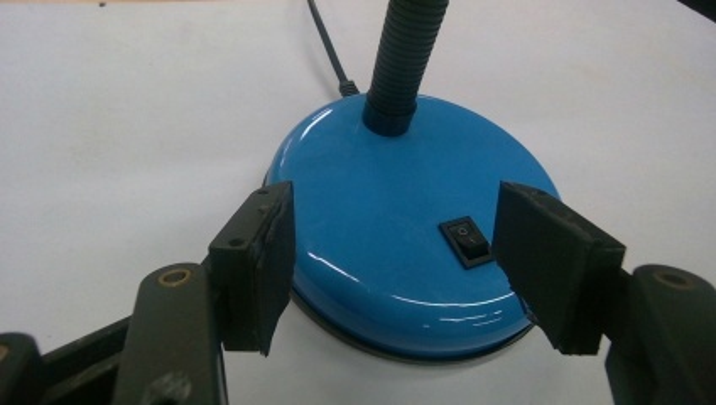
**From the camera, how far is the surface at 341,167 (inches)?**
The depth is 6.3 inches.

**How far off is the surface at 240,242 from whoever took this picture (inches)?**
2.8 inches, roughly.

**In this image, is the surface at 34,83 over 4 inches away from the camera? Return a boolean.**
true

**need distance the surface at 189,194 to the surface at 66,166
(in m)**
Best guess: 0.059 meters.

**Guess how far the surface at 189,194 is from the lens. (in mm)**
It's roughly 169 millimeters from the lens.

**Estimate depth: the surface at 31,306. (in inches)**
About 5.1 inches from the camera.

